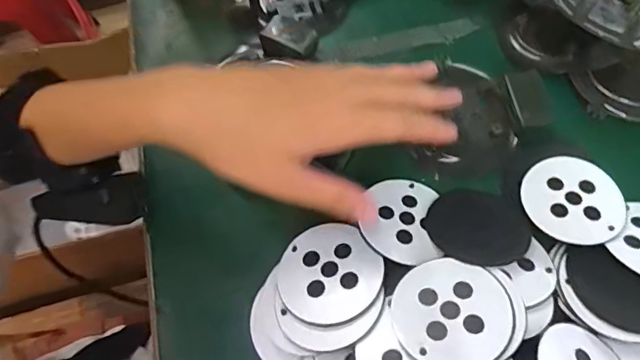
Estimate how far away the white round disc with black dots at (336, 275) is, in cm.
27.9
